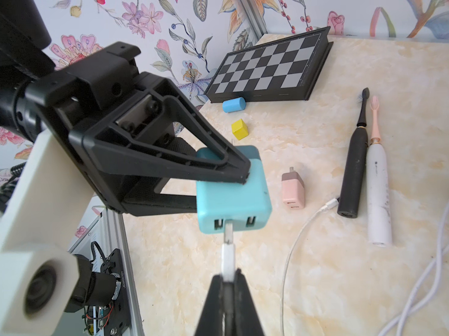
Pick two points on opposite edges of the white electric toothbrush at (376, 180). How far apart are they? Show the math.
Real size ≈ 21.8 cm
Opposite edges: (372, 97), (380, 246)
Apparent size = √((380 - 372)² + (246 - 97)²) = 149 px
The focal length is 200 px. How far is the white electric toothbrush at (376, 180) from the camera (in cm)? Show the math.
Distance = focal length × real size / apparent size = 200 × 21.8 / 149 = 29.3 cm
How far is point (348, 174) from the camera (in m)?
0.294
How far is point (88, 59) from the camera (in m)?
0.106
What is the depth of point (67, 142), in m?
0.106
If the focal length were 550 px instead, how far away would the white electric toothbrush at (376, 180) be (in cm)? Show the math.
Distance = focal length × real size / apparent size = 550 × 21.8 / 149 = 80.5 cm
